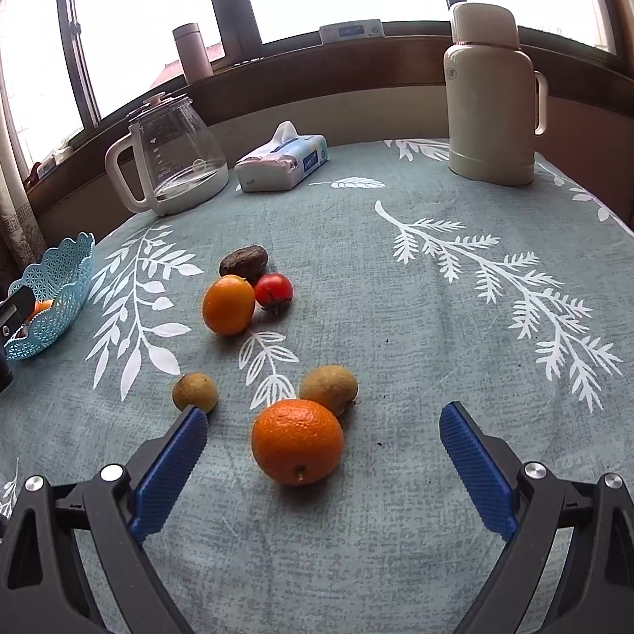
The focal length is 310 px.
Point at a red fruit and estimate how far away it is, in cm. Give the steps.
Position in the image: (274, 290)
Edges: (255, 293), (292, 287)
Span in pixels = √((292 - 255)² + (293 - 287)²) = 37 px
True span ≈ 2.6 cm
Depth = focal length × true span / span in pixels = 310 × 2.6 / 37 = 21.8 cm
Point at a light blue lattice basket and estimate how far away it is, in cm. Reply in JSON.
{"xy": [61, 279], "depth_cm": 33.6}
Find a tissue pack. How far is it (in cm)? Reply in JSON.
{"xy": [290, 156], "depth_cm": 38.4}
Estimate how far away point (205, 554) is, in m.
0.106
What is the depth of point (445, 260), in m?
0.227
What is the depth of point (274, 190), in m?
0.408
